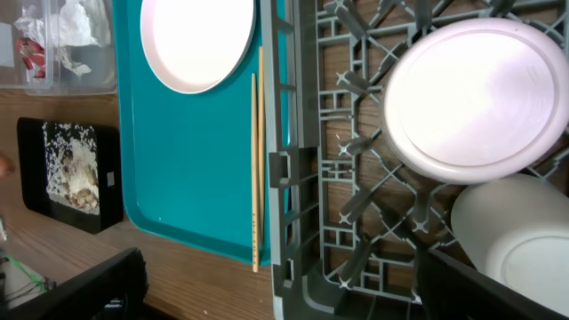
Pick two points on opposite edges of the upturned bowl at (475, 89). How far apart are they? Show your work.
Actual span ≈ 9.7 cm
Edges: (476, 19), (476, 182)
Span in the image = 182 - 19 = 163 px
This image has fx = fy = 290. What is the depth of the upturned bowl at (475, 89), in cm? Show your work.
Distance from the camera = focal length × actual span / span in the image = 290 × 9.7 / 163 = 17.3 cm
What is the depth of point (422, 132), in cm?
18.6
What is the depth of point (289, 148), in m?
0.25
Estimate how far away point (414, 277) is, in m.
0.28
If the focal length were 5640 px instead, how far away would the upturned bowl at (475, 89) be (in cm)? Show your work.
Distance from the camera = focal length × actual span / span in the image = 5640 × 9.7 / 163 = 335.6 cm
